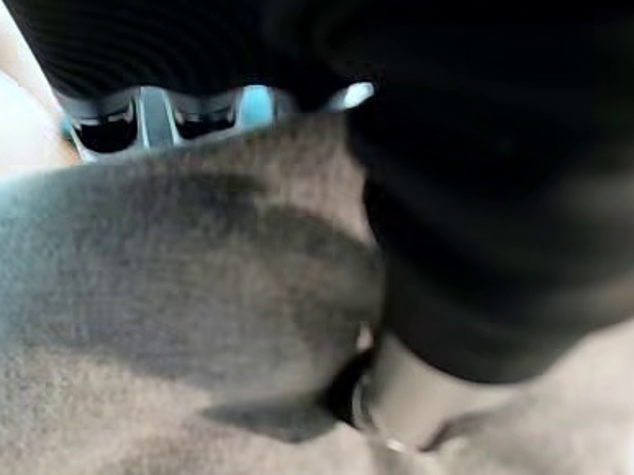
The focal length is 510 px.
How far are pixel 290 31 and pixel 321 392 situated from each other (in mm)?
67

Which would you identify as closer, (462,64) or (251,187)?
(462,64)

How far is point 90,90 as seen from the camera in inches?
3.85

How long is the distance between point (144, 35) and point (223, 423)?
69 millimetres

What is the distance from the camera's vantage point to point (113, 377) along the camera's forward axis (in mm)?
87

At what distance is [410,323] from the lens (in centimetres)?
8.1

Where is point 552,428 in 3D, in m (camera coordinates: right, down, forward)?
(0.051, 0.041, 0.109)

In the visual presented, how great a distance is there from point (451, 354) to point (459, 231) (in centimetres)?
2.3

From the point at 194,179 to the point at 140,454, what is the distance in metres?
0.052

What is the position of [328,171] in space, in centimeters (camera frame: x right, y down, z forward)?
(0.2, -1.2, 10.0)

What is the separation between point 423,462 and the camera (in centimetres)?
10.7

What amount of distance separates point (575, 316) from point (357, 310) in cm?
4.3

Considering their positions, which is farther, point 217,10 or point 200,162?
point 200,162

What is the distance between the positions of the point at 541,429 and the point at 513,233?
2.66 inches

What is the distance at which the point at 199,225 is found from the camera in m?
0.099

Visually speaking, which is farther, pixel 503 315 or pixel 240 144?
pixel 240 144

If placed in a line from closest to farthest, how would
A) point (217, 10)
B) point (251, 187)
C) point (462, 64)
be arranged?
point (462, 64)
point (217, 10)
point (251, 187)

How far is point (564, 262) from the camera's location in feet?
0.205

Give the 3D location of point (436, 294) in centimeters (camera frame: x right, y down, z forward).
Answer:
(1.7, 0.8, 7.3)

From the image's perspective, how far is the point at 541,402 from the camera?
4.27 inches

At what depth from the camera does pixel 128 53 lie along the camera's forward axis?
0.090 meters

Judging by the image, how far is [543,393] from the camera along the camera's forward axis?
0.109 m

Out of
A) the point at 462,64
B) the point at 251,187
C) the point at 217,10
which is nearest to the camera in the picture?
the point at 462,64
